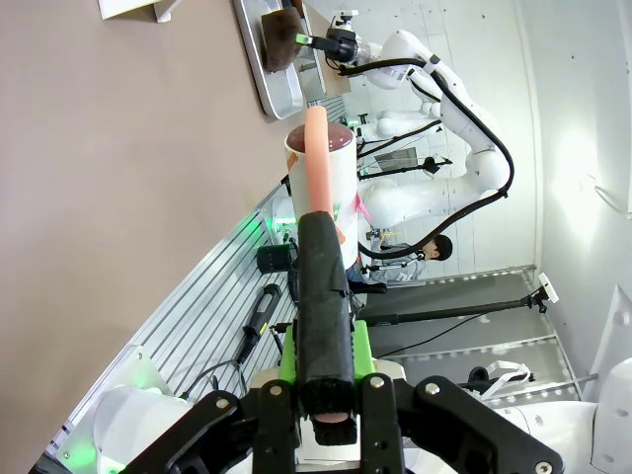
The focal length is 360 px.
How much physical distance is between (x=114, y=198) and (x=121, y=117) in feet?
0.330

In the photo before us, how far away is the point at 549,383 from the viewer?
265.0 cm

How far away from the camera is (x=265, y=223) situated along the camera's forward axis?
104.9 centimetres

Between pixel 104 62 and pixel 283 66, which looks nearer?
pixel 104 62

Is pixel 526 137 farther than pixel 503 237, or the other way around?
pixel 503 237

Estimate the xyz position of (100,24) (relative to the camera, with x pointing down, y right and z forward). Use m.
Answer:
(-0.271, -0.260, 0.295)

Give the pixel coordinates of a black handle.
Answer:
(321, 286)

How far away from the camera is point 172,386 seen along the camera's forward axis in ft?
1.875

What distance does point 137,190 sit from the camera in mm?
375

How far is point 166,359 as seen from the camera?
1.877ft

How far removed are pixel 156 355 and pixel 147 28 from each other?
51.7 cm

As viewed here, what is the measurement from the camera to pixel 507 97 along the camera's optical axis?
3.181 m

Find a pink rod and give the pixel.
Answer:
(316, 159)

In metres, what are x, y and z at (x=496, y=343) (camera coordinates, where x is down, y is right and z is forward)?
(0.900, 1.784, 3.289)

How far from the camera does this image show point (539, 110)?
2.990 metres

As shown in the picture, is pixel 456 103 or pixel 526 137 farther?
pixel 526 137

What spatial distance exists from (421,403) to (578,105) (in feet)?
10.597

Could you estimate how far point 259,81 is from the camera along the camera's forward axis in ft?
2.373

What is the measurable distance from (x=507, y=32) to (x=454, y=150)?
1476 mm
